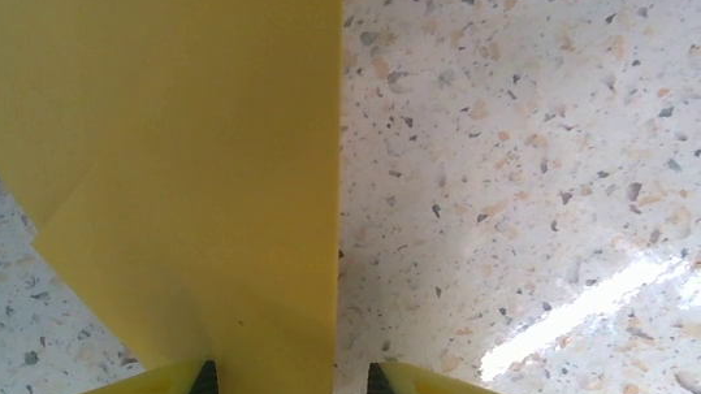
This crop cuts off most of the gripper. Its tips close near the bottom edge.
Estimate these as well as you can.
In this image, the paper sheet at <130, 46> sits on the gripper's left.
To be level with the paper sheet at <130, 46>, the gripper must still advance 4.1 cm.
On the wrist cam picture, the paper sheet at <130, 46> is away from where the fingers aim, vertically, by 5.4 cm up.
